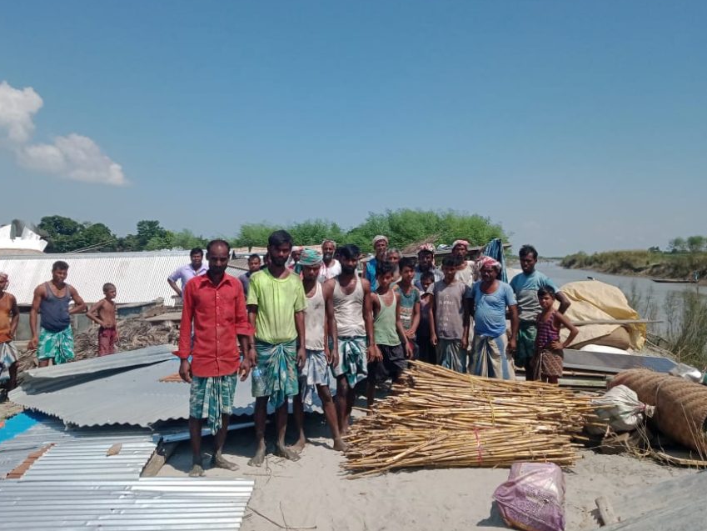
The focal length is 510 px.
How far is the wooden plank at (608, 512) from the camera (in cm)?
327.0
